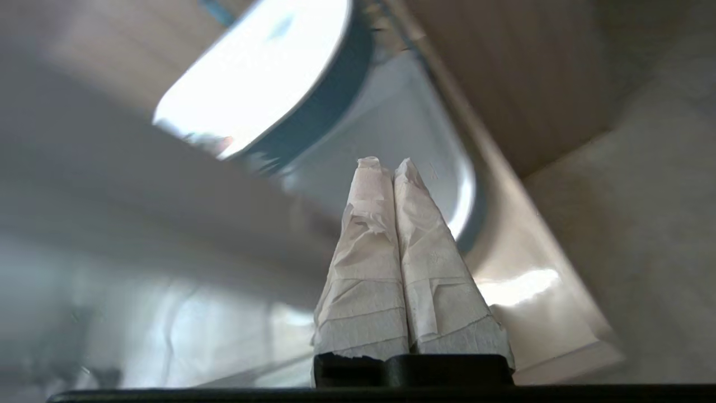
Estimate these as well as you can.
### What's the camera depth reading for the point at (655, 50)?
[A] 124.8 centimetres
[B] 241.6 centimetres
A

### Is the point at (579, 337) at a shallower depth than the point at (590, 119)?
[A] Yes
[B] No
A

### What depth does the camera see the point at (671, 287) at?
[A] 211.6 centimetres
[B] 48.5 centimetres
[C] 101.3 centimetres
[D] 441.9 centimetres
C

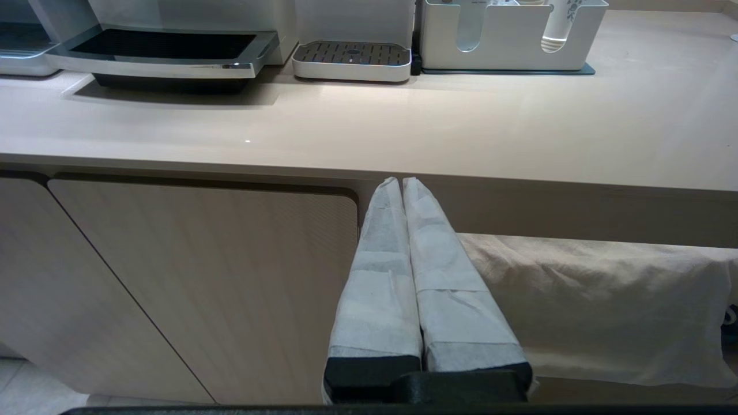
### What's the camera depth reading for the point at (630, 317)?
[A] 24.3 centimetres
[B] 42.6 centimetres
[C] 74.6 centimetres
[D] 13.9 centimetres
C

### Is the point at (85, 329) at a shallower depth than the point at (719, 114)?
[A] Yes
[B] No
B

### What depth does the camera see the point at (574, 275) at?
[A] 19.4 centimetres
[B] 73.8 centimetres
[C] 37.9 centimetres
B

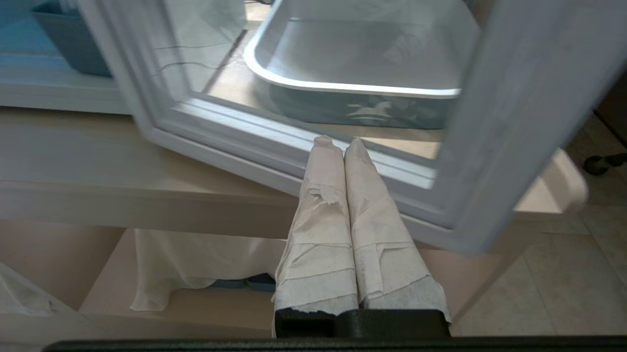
### What's the camera depth reading for the point at (286, 119)?
[A] 86.5 centimetres
[B] 44.1 centimetres
[C] 31.5 centimetres
[D] 61.7 centimetres
C

### Is the point at (168, 256) at a shallower depth than the point at (594, 155)?
[A] Yes
[B] No
A

### What depth does the camera see the point at (57, 192) at?
[A] 36.1 centimetres
[B] 73.5 centimetres
A

